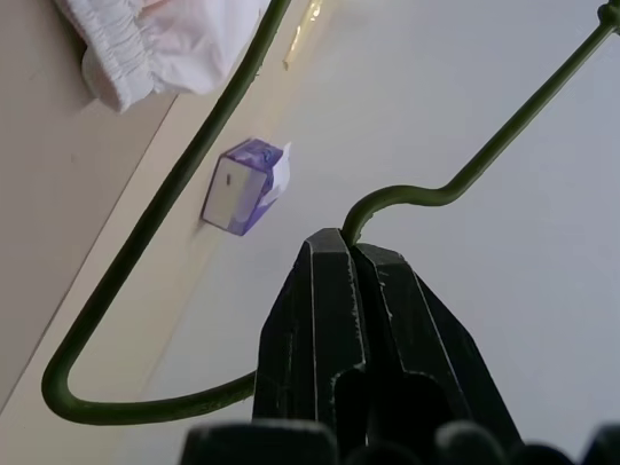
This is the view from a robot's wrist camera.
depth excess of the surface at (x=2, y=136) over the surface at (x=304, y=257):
11.4cm
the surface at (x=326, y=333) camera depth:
6.2cm
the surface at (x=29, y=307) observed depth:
27.0cm
